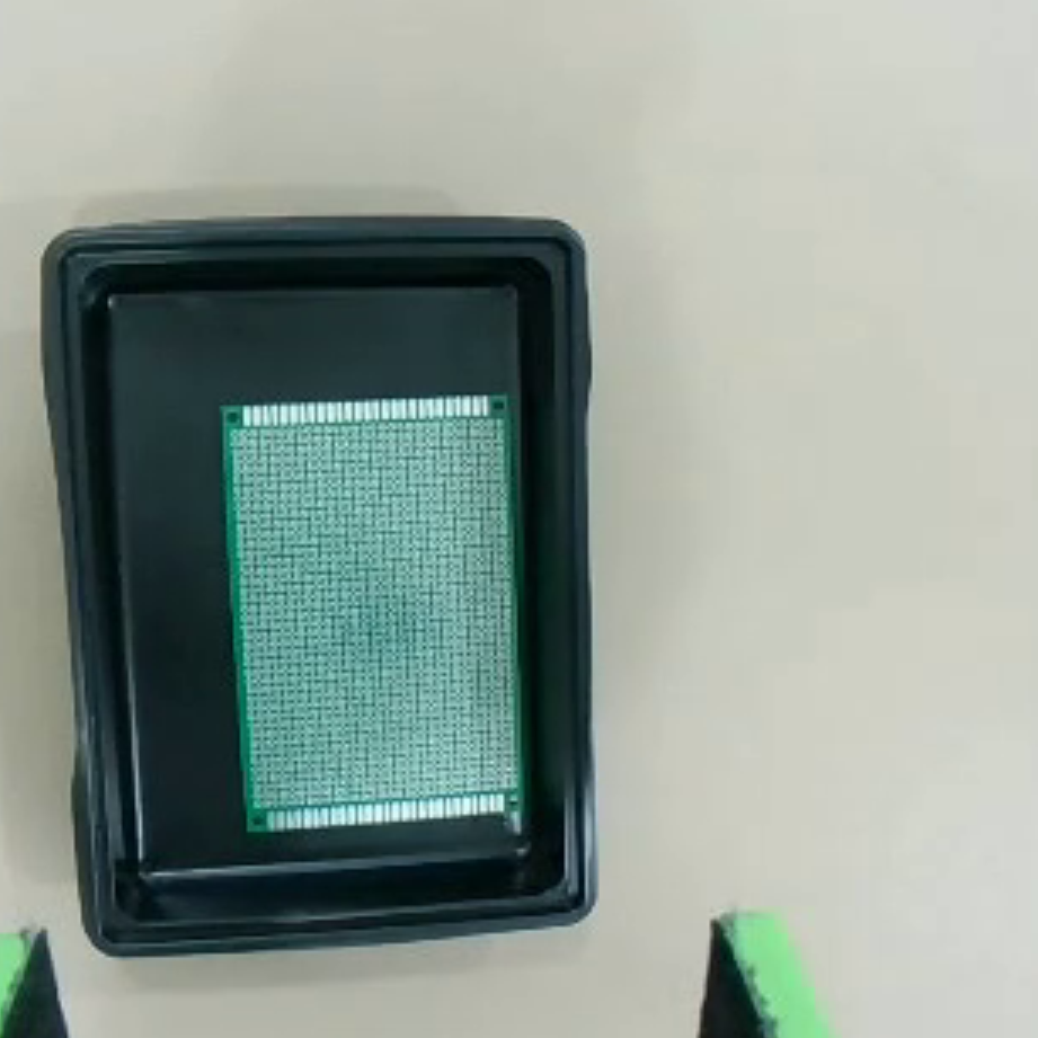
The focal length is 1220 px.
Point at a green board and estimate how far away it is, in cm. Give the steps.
Location: (370, 512)
Opposite edges: (367, 403), (384, 822)
Size in the image = sqrt((384 - 367)**2 + (822 - 403)**2) = 419 px
True size ~ 11.8 cm
Depth = focal length * true size / size in the image = 1220 * 11.8 / 419 = 34.4 cm
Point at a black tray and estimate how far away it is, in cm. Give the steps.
Location: (184, 319)
Opposite edges: (314, 220), (323, 940)
Size in the image = sqrt((323 - 314)**2 + (940 - 220)**2) = 720 px
True size ~ 18.9 cm
Depth = focal length * true size / size in the image = 1220 * 18.9 / 720 = 32.0 cm
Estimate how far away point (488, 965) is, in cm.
35.5
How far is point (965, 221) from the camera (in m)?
0.355
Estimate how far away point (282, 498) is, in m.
0.332
